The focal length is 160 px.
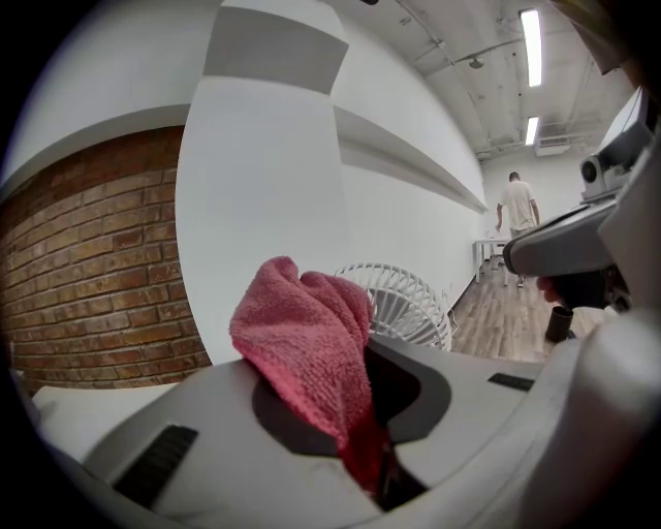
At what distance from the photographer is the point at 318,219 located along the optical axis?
377mm

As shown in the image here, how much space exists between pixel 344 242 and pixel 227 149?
1.180ft

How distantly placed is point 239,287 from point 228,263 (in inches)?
2.04

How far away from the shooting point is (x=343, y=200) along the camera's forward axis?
41.9cm

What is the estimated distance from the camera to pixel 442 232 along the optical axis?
1255 millimetres

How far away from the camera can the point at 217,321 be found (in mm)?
251

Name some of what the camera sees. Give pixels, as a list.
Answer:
- person [514, 212]
- cloth [310, 341]
- fan [403, 306]

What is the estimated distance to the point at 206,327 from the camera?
0.780ft

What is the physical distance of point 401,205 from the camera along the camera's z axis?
88.1cm

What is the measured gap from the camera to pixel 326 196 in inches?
15.30

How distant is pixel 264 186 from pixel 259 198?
31 mm

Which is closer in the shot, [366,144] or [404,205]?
[366,144]

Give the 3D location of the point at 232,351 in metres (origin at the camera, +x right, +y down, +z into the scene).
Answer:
(-0.230, 0.197, 0.263)

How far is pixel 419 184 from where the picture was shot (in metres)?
1.027

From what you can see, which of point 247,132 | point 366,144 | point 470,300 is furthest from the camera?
point 470,300

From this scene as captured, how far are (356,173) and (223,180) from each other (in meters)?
0.586

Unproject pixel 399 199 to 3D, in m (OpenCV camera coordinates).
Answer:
(0.346, -0.355, 0.870)

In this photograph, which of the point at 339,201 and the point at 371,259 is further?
the point at 371,259
